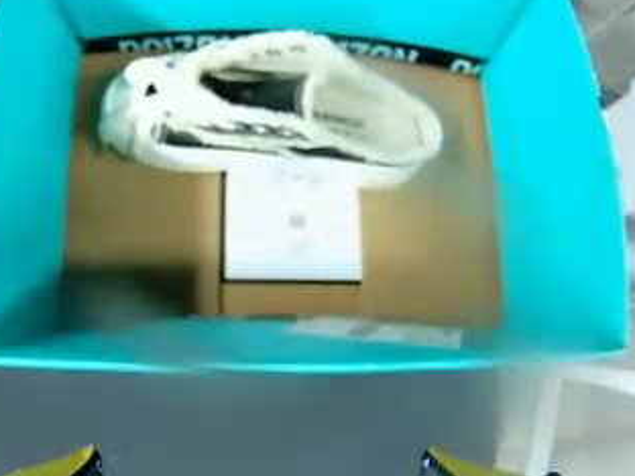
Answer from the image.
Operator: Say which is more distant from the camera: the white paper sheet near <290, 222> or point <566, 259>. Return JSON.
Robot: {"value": "white paper sheet near <290, 222>"}
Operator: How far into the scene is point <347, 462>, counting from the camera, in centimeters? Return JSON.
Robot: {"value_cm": 33.0}
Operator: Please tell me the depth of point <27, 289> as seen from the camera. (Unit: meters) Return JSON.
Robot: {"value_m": 0.257}
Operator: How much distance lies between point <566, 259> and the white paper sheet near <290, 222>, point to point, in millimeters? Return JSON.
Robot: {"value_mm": 221}
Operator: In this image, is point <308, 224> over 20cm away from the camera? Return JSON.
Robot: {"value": true}
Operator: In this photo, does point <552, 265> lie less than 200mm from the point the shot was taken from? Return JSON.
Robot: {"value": false}
